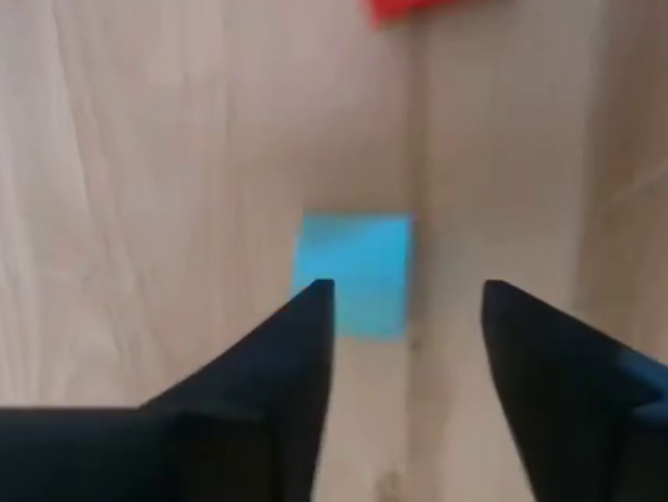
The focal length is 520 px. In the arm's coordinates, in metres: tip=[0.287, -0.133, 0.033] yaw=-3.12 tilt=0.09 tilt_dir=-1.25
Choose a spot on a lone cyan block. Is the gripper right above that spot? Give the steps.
Lone cyan block: at (354, 270)
Spot straight below the gripper: (399, 265)
Offset right in the image ≈ -0.012 m
Offset up in the image ≈ -0.001 m
Image right, in the arm's axes = (cos(yaw), sin(yaw)) = (cos(-3.12), sin(-3.12)) = (-1.000, -0.022)
Image up, in the arm's axes = (-sin(yaw), cos(yaw)) = (0.022, -1.000)
Move = offset right * image right + offset up * image up = -0.012 * (-1.000, -0.022) + (-0.001) * (0.022, -1.000) = (0.012, 0.001) m
Goal = tip + move = (0.287, -0.133) + (0.012, 0.001) = (0.299, -0.132) m
Distance to move = sqrt(0.012^2 + 0.001^2) = 0.012 m
Lined up (within 0.02 m)? 0.012 < 0.02, so yes
